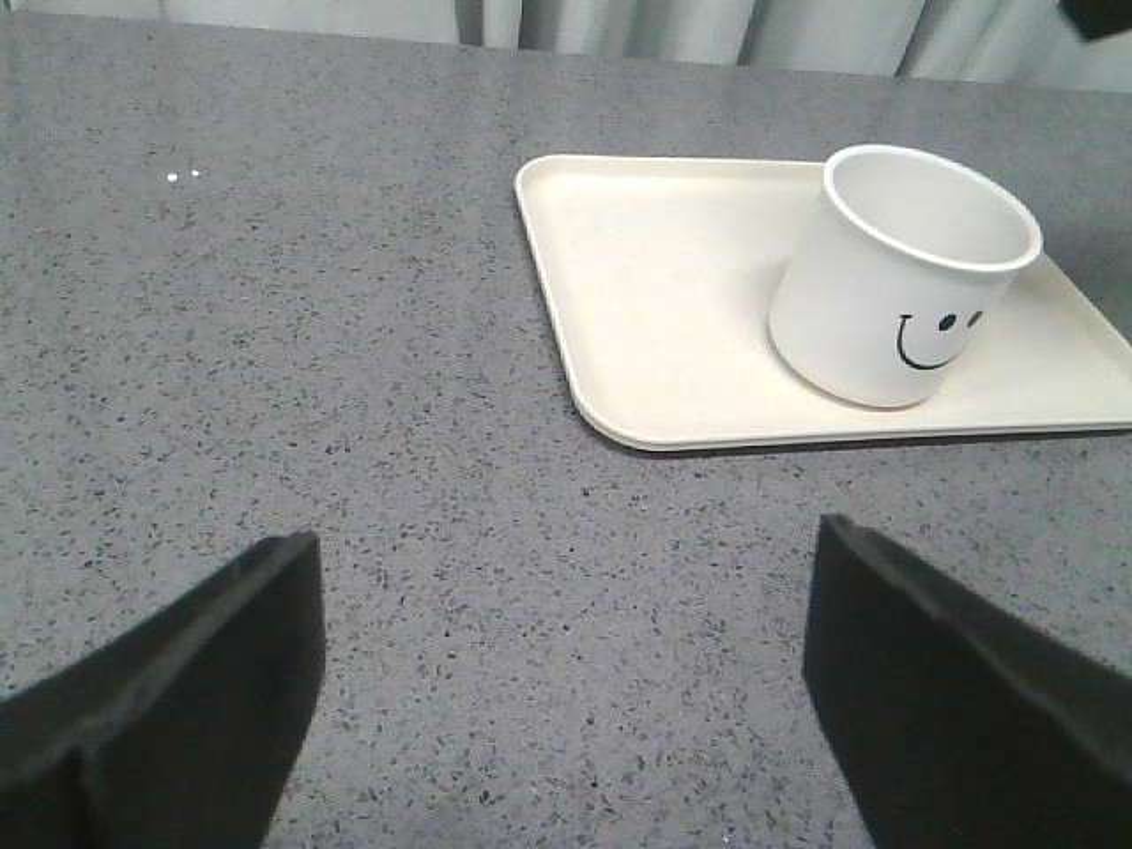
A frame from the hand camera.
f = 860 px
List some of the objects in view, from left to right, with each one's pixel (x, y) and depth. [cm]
- beige rectangular tray: [660, 276]; 45.0 cm
- white smiley face cup: [902, 253]; 33.3 cm

